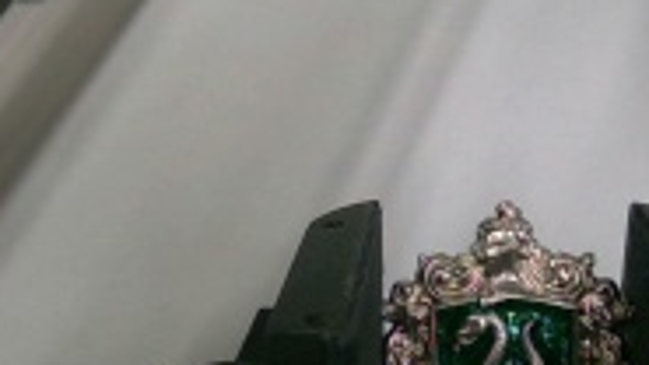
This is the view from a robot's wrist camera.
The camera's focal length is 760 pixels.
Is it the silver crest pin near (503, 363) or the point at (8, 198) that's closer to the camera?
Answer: the silver crest pin near (503, 363)
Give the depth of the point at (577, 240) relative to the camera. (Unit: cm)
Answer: approximately 15.6 cm
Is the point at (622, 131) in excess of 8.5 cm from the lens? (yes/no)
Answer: yes
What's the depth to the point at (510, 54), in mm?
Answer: approximately 178 mm
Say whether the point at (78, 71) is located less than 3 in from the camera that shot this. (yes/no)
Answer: no
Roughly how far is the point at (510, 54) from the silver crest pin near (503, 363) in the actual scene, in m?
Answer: approximately 0.110 m
